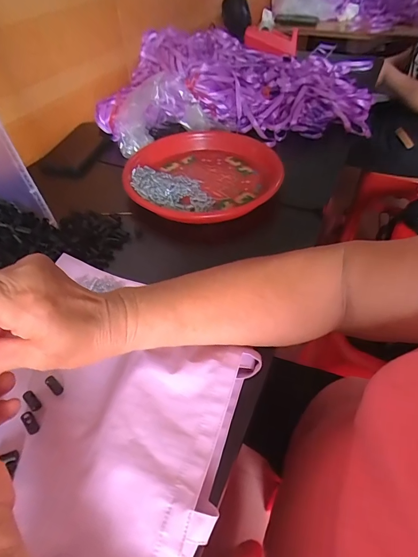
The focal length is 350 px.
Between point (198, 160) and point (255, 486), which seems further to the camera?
point (255, 486)

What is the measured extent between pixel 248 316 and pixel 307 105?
51.7cm

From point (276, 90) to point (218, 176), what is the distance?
0.250 meters

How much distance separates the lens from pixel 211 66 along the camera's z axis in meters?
0.610

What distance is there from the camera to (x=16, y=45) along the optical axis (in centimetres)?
52.2

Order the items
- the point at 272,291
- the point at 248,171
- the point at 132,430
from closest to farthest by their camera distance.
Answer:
the point at 132,430 < the point at 272,291 < the point at 248,171

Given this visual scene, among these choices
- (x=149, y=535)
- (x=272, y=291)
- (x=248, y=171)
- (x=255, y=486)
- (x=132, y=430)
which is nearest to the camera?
(x=149, y=535)

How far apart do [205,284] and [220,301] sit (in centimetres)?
2.0

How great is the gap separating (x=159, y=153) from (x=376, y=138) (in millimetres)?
705

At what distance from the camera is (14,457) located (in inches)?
10.93

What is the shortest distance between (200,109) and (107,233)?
0.335 metres

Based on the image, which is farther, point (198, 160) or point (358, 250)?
point (198, 160)

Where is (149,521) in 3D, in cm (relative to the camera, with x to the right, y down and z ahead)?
(-4.0, 16.4, 23.6)

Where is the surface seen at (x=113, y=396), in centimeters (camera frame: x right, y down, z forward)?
(-8.4, 10.4, 30.6)

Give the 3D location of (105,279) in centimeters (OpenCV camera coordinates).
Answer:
(-12.1, 0.1, 40.9)

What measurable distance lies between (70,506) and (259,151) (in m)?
0.536

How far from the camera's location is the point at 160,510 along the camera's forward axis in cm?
23.7

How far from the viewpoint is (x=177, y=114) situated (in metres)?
0.662

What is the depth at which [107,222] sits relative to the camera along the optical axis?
486mm

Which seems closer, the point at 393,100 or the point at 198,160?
the point at 198,160

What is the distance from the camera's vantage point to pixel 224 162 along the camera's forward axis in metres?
0.587

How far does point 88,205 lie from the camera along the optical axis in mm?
599

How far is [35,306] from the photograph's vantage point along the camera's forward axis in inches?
8.50
